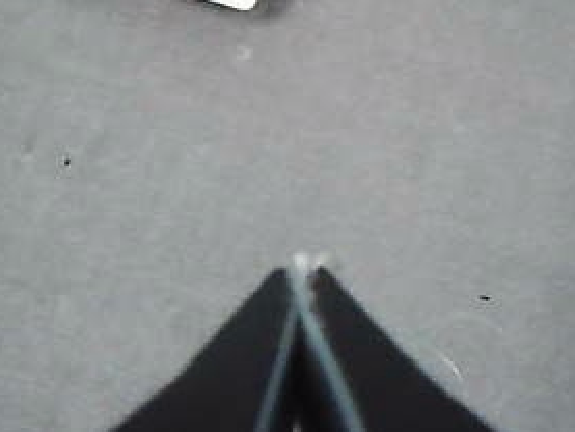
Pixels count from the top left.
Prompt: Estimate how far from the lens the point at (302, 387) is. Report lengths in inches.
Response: 4.8 inches.

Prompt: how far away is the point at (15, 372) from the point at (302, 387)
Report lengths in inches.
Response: 15.4 inches.

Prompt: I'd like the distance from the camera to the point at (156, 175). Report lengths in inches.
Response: 21.3 inches.

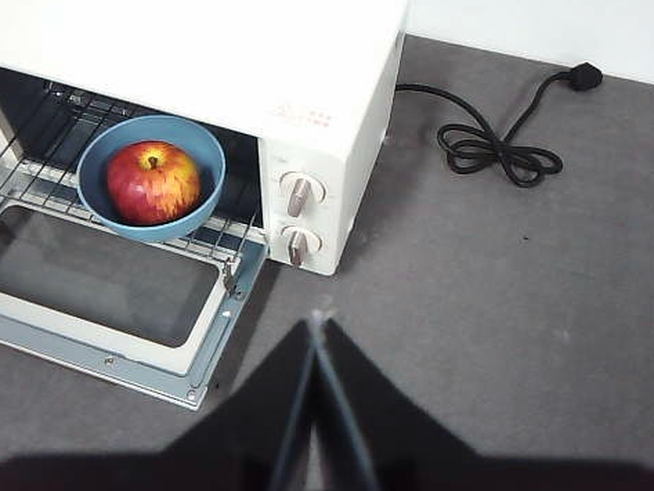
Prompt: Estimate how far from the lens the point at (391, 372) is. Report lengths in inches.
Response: 22.6 inches.

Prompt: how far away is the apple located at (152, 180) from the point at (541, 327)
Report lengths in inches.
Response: 15.2 inches.

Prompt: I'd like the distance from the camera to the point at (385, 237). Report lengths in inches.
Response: 25.8 inches.

